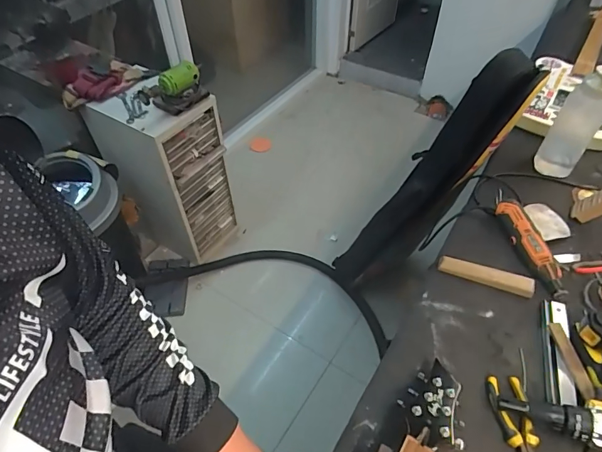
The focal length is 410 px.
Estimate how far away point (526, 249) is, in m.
0.836
